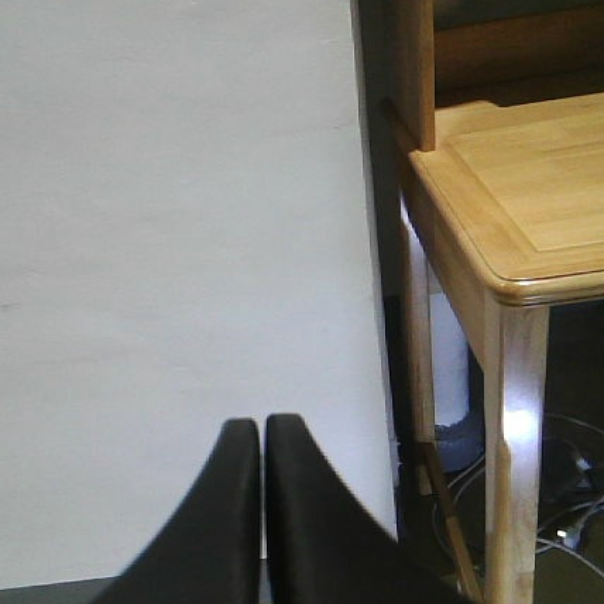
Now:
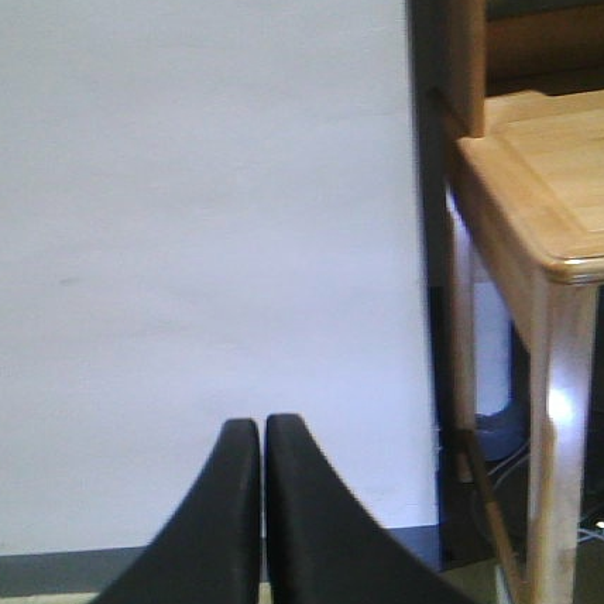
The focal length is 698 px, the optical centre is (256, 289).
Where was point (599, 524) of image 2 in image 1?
[558, 533]
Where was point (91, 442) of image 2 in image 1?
[37, 471]
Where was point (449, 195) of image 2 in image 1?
[403, 206]
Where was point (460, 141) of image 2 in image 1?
[412, 155]
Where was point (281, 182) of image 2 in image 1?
[229, 198]
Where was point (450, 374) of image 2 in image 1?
[409, 386]
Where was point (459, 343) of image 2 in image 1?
[416, 355]
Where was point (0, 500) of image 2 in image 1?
out of view
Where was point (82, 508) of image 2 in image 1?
[31, 539]
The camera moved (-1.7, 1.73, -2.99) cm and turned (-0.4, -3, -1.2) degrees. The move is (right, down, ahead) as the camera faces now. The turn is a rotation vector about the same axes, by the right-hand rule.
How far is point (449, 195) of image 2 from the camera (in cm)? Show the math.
Same point in image 1: (403, 206)
Lens distortion: small
With the camera's turn undone = (403, 206) rotated by (0.4, 3, 1.2) degrees = (444, 203)
Shift in y = 203 - 195 = 8 px, too small to triangulate
Depth by eye ≈ 93.6 cm
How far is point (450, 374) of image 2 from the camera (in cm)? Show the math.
Same point in image 1: (409, 386)
Lens distortion: small
With the camera's turn undone = (409, 386) rotated by (0.4, 3, 1.2) degrees = (446, 386)
Shift in y = 386 - 374 = 12 px
Pixels from centre = 386 - 289 = 97 px
Depth = (focal length × move down - pixels from centre × move ahead) / shift = (698 × 1.73 - 97 × (-2.99)) / 12 = (1207.54 - (-290.03)) / 12 = 1497.57 / 12 = 124.8 cm
